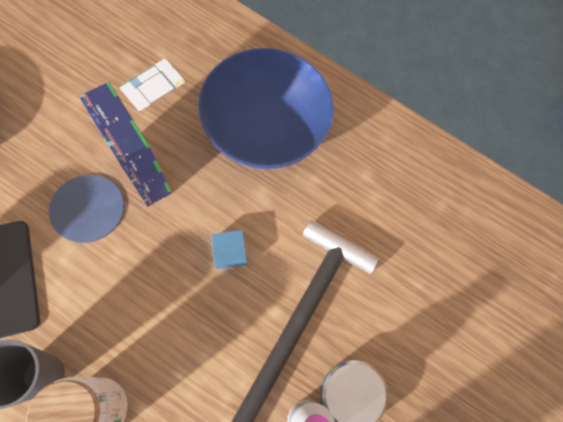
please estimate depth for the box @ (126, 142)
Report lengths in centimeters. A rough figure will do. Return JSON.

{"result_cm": 59}

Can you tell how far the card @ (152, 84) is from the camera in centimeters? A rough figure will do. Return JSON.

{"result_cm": 80}

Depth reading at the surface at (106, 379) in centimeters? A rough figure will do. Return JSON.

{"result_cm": 64}

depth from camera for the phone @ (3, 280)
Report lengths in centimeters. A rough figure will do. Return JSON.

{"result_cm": 69}

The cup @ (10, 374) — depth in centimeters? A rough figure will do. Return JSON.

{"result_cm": 63}

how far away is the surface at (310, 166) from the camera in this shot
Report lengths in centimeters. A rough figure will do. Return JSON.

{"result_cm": 77}

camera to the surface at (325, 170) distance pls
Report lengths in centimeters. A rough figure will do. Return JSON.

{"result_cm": 77}

